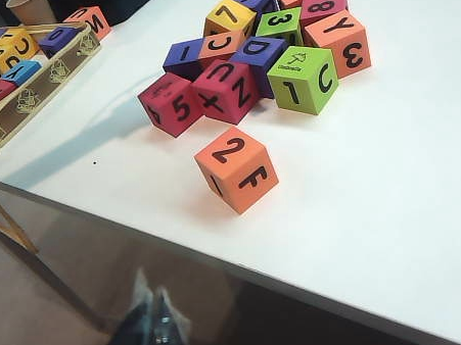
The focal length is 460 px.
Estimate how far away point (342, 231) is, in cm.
38.2
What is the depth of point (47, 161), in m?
0.620
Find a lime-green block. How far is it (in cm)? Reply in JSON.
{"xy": [303, 78], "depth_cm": 47.0}
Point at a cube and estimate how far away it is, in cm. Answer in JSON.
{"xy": [234, 163], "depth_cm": 41.4}
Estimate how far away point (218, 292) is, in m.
1.236
